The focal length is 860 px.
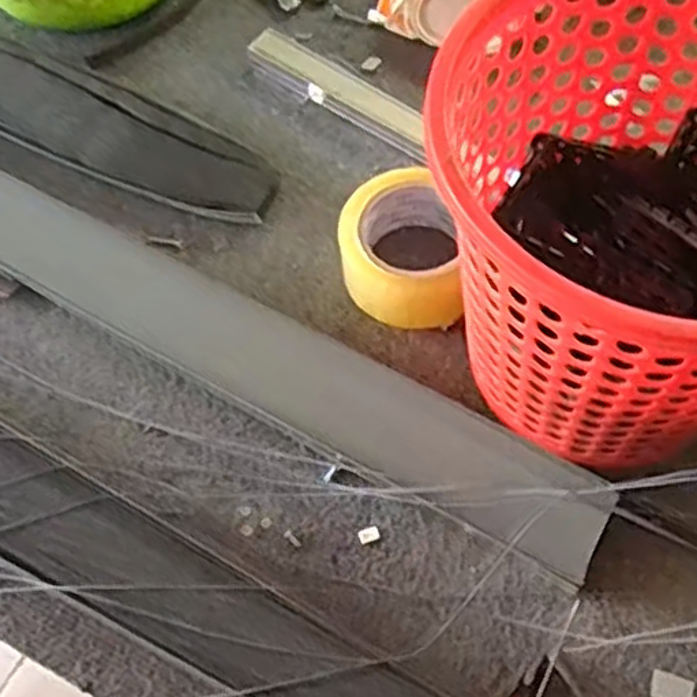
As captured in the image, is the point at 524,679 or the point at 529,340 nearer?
the point at 529,340

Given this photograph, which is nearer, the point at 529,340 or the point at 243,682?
the point at 529,340

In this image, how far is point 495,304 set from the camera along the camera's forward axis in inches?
17.18

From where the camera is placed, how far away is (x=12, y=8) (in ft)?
2.582

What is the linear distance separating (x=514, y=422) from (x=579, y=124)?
19.8 cm

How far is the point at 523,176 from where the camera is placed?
54.1 centimetres

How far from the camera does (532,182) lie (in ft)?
1.754

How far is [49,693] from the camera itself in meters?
1.439

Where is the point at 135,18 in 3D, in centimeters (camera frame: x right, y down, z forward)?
(-19.0, -29.7, 79.6)

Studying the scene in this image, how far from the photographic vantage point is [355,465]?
58.2cm

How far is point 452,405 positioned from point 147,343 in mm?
225

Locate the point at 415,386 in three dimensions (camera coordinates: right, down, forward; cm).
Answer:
(4.6, 2.6, 58.2)

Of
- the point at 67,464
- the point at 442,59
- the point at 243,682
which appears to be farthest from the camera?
the point at 67,464

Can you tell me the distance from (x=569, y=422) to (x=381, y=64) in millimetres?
416

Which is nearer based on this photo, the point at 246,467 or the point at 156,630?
the point at 156,630

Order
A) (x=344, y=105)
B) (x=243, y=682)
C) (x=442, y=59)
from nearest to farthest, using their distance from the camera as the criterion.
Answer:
(x=442, y=59), (x=243, y=682), (x=344, y=105)

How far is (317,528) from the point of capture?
571 millimetres

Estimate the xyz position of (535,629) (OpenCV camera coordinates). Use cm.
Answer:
(11.8, 17.7, 53.3)

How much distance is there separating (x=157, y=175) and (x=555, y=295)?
0.412m

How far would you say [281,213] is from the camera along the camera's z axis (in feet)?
2.247

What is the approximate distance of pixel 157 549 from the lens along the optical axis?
0.539 meters

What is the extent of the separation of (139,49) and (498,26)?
42.3cm

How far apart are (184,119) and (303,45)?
0.440 feet
